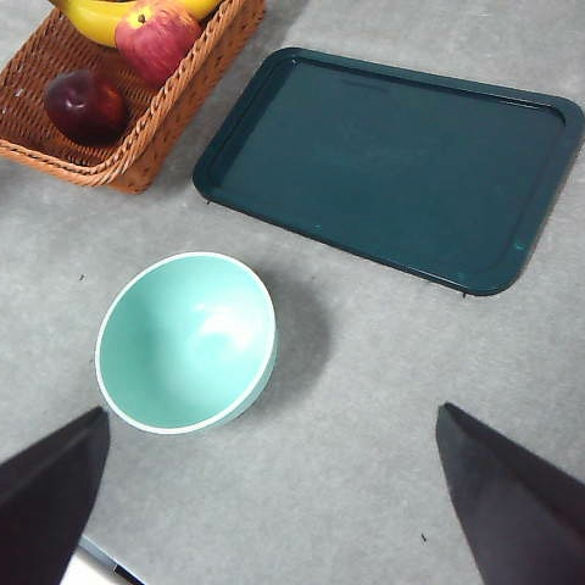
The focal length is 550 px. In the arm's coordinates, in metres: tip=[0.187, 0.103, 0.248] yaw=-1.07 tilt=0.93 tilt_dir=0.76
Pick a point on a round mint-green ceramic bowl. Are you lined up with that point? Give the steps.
Round mint-green ceramic bowl: pixel (187, 344)
Going straight down, the gripper lands at: (399, 533)
Error right in the image ~ -0.134 m
Error up in the image ~ 0.126 m
Image right, in the arm's axes = (cos(yaw), sin(yaw)) = (cos(-1.07), sin(-1.07)) = (0.480, -0.877)
Image up, in the arm's axes = (-sin(yaw), cos(yaw)) = (0.877, 0.480)
Move = error right * image right + error up * image up = -0.134 * (0.480, -0.877) + 0.126 * (0.877, 0.480) = (0.046, 0.178) m
New position = tip + move = (0.187, 0.103) + (0.046, 0.178) = (0.233, 0.281) m
Distance to move = sqrt(0.046**2 + 0.178**2) = 0.184 m
Lined up (within 0.02 m)? 0.184 >= 0.02, so no
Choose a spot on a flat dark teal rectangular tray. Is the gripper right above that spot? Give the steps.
Flat dark teal rectangular tray: pixel (391, 166)
Going straight down, the gripper lands at: (399, 533)
Error right in the image ~ 0.023 m
Error up in the image ~ 0.252 m
Image right, in the arm's axes = (cos(yaw), sin(yaw)) = (cos(-1.07), sin(-1.07)) = (0.480, -0.877)
Image up, in the arm's axes = (-sin(yaw), cos(yaw)) = (0.877, 0.480)
Move = error right * image right + error up * image up = 0.023 * (0.480, -0.877) + 0.252 * (0.877, 0.480) = (0.232, 0.101) m
New position = tip + move = (0.187, 0.103) + (0.232, 0.101) = (0.419, 0.204) m
Distance to move = sqrt(0.232**2 + 0.101**2) = 0.253 m
Lined up (within 0.02 m)? 0.253 >= 0.02, so no
